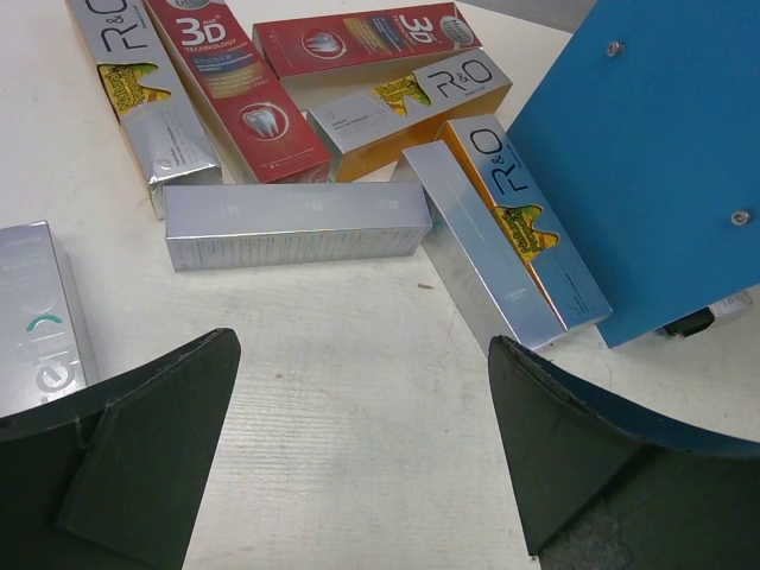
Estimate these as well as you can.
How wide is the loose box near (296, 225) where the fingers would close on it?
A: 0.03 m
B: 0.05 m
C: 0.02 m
B
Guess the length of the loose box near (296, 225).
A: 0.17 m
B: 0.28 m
A
